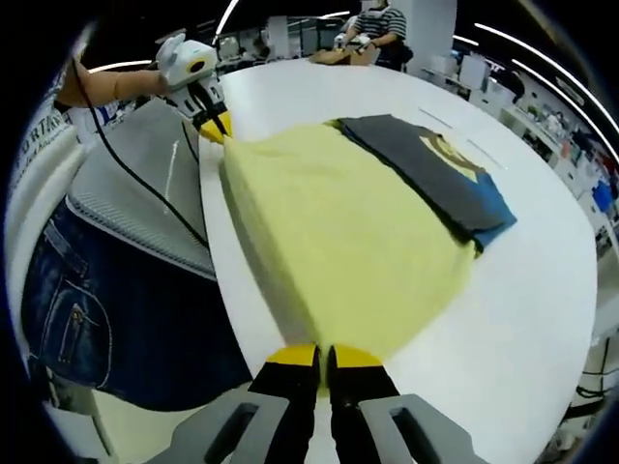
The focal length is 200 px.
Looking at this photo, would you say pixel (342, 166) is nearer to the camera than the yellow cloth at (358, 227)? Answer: No.
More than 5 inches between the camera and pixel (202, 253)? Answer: Yes.
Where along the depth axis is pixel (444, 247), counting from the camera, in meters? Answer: The camera is 0.188 meters from pixel (444, 247).
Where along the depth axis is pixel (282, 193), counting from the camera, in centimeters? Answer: About 22.8 centimeters from the camera.
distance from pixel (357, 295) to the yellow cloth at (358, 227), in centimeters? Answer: ~7.2 centimeters
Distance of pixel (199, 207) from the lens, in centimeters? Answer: About 24.7 centimeters from the camera.
